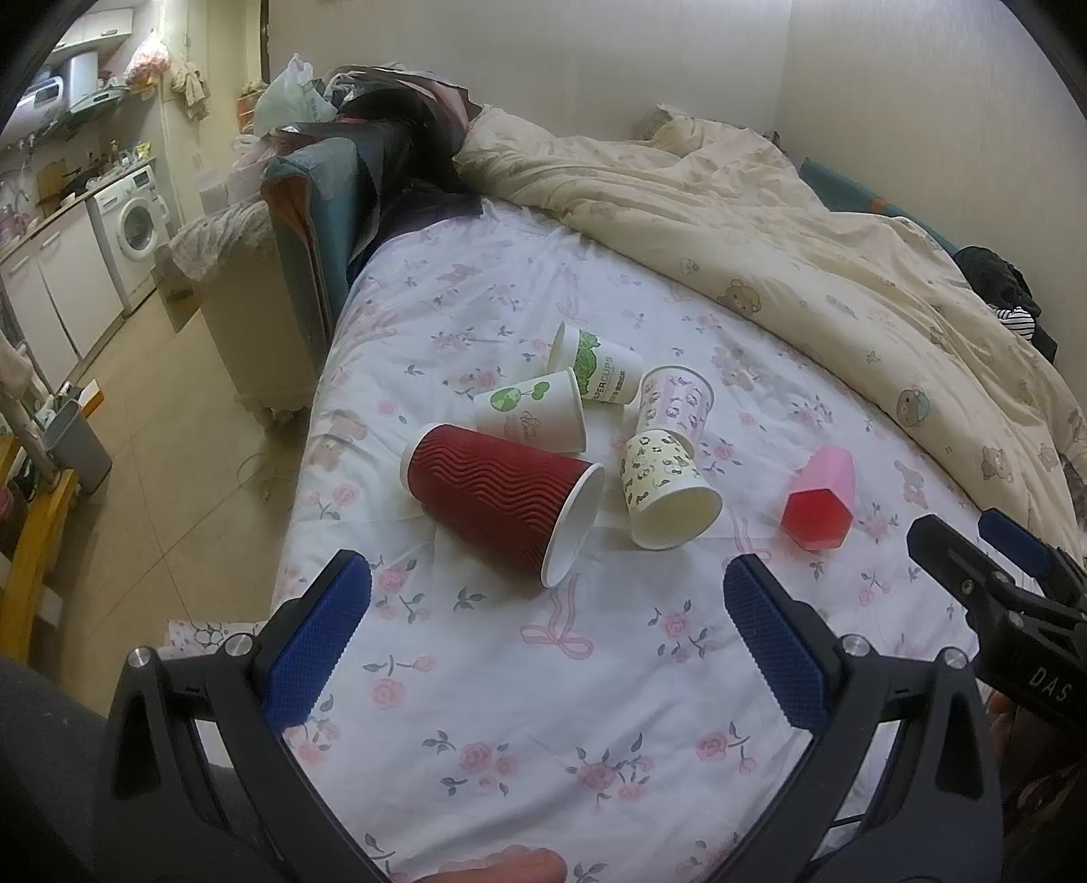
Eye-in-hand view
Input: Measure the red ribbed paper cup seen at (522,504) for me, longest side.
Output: 5.5 inches.
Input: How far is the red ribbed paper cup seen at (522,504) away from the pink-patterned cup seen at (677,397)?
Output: 6.8 inches.
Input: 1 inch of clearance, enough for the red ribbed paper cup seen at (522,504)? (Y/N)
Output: N.
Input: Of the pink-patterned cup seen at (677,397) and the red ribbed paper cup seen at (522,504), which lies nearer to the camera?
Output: The red ribbed paper cup.
